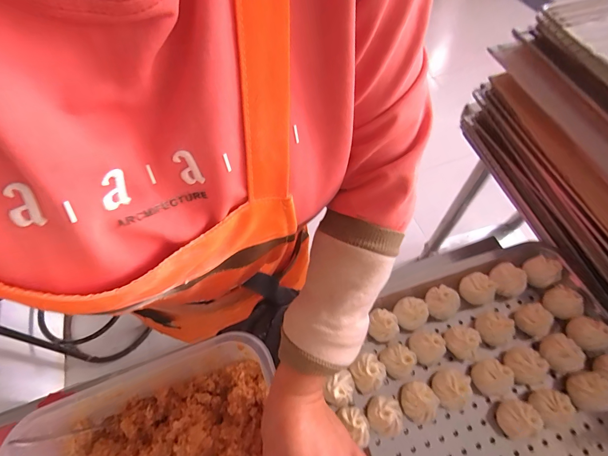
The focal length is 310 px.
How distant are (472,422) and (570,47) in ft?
1.45

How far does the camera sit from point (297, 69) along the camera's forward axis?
169mm

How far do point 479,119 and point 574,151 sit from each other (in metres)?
0.20

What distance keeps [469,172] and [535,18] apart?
1.453 ft

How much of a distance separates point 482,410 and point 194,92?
1.410 ft

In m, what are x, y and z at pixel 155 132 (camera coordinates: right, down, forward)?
(-0.078, -0.050, 0.165)

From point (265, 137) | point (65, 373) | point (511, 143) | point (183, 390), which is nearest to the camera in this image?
point (265, 137)

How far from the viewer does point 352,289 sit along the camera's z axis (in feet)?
0.85

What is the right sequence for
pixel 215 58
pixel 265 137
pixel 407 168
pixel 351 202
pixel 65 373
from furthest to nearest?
1. pixel 65 373
2. pixel 351 202
3. pixel 407 168
4. pixel 265 137
5. pixel 215 58

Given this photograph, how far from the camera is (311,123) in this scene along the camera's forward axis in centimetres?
19.0

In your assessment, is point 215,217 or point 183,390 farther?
point 183,390

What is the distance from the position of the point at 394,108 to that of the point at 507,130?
40.1 cm

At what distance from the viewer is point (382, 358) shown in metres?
0.37

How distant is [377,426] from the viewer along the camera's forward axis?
0.34 metres

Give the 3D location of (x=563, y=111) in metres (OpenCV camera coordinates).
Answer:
(0.318, -0.143, 0.384)

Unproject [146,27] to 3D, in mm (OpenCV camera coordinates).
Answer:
(-65, -83, 130)

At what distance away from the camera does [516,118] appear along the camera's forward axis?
0.47 m

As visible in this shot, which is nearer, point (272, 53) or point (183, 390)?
point (272, 53)

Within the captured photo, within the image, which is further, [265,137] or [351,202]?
[351,202]

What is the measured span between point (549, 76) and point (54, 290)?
55.0 centimetres

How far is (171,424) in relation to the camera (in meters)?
0.35

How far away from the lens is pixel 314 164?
0.687 ft

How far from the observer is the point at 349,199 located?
0.26 metres
